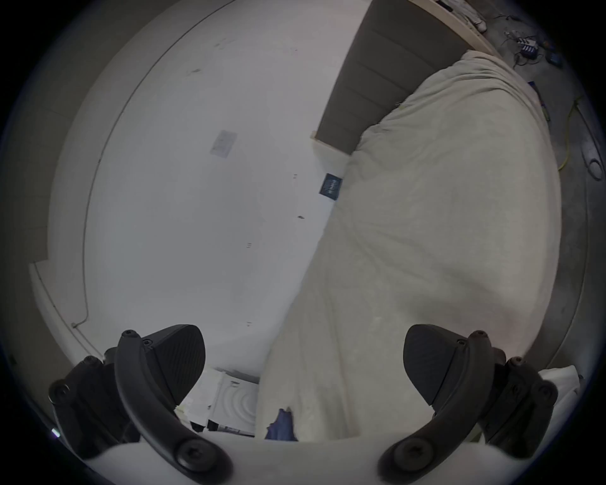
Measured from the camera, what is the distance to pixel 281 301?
1.375 m

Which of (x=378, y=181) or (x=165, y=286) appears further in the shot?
(x=165, y=286)

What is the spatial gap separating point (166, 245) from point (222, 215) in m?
0.600

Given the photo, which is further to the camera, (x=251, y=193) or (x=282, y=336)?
(x=251, y=193)

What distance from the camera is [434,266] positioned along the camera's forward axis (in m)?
0.271

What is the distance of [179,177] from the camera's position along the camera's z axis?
1.194m

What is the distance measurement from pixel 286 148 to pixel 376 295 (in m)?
1.244

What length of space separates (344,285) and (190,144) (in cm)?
157.7

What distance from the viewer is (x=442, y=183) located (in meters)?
0.295

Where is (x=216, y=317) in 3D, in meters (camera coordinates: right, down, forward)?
(-0.740, 0.644, 1.345)

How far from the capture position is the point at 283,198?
4.263 ft

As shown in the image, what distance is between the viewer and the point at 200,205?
4.067 ft

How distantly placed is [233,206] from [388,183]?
109.8 cm

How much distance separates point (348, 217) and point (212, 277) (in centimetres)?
113.6

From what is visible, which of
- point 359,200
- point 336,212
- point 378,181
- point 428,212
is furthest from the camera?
point 336,212

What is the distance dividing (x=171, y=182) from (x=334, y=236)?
1.374m

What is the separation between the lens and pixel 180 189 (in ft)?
3.957

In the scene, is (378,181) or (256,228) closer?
(378,181)

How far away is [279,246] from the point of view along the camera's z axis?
1.331 meters

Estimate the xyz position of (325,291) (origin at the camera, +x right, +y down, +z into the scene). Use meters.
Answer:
(0.095, 0.208, 0.745)

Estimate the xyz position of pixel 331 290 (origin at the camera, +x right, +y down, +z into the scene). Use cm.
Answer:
(11.1, 18.9, 67.9)

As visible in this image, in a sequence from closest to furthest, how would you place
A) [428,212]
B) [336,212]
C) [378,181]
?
[428,212] → [378,181] → [336,212]

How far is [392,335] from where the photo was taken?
30.6cm
